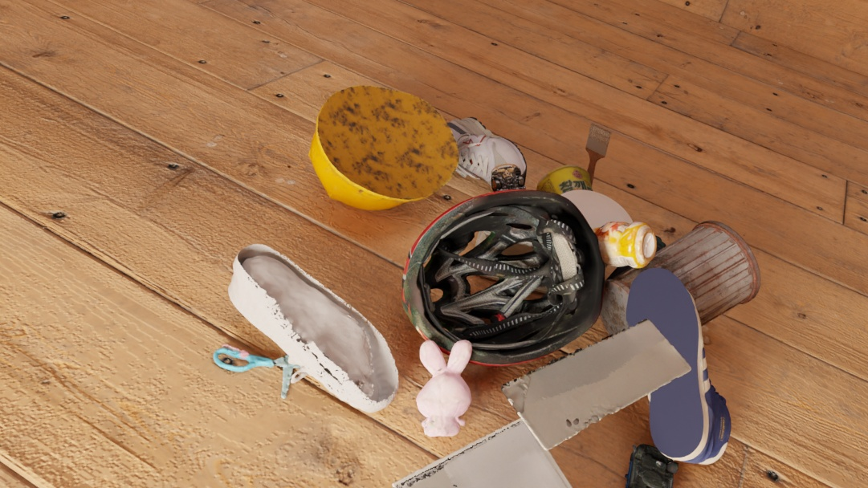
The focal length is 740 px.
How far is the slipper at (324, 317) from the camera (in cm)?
85.2
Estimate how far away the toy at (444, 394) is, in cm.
84.9
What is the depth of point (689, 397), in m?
0.856
